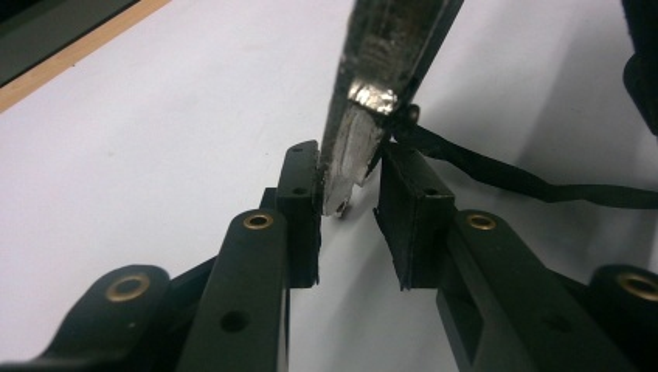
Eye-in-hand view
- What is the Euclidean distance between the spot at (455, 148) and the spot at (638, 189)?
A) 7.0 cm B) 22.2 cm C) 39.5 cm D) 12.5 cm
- A
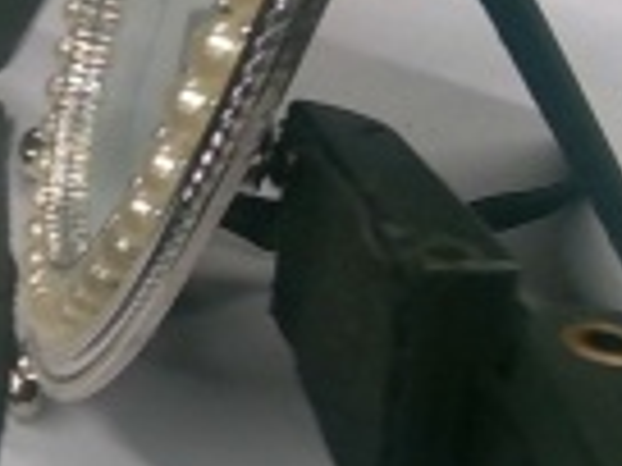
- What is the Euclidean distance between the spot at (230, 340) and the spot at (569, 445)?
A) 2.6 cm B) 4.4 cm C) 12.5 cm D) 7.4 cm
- C
